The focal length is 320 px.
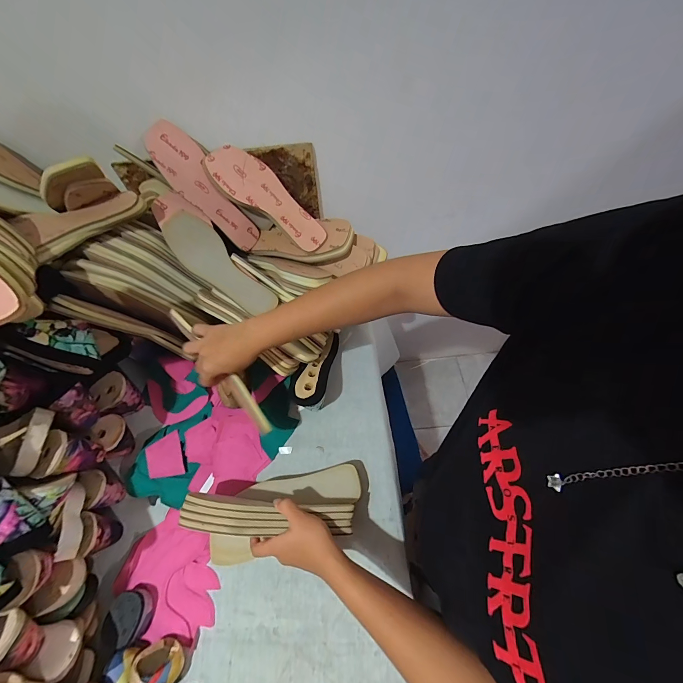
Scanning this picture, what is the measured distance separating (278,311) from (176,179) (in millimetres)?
333

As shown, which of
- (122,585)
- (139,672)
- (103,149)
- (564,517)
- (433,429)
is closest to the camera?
(564,517)

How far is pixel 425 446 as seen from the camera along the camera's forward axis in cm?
126.5

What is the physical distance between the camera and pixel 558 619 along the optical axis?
0.16m

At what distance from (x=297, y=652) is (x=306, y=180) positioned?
30.41 inches

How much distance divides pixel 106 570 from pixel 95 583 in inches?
0.75

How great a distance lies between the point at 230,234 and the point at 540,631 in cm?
65.6

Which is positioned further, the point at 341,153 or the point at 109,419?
the point at 341,153

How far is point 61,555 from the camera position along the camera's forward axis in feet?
1.35

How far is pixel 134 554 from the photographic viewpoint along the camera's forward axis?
1.639 feet

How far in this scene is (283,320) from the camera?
40.5 centimetres

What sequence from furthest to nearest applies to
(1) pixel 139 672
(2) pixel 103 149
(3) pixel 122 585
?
1. (2) pixel 103 149
2. (3) pixel 122 585
3. (1) pixel 139 672

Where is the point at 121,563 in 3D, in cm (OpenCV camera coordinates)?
(-34.2, 34.5, 49.1)

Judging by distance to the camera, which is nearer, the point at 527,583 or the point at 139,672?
the point at 527,583

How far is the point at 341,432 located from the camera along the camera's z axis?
0.58 metres

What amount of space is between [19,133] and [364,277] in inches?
24.95

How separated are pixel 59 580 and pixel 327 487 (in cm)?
36.1

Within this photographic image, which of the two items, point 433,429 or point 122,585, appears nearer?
point 122,585

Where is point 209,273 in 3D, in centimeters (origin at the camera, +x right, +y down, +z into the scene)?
(-22.9, -11.8, 54.9)

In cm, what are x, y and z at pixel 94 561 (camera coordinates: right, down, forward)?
(-38.6, 34.3, 49.3)

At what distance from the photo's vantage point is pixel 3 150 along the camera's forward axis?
19.85 inches

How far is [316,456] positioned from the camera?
560 mm

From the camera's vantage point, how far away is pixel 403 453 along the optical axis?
1.15m
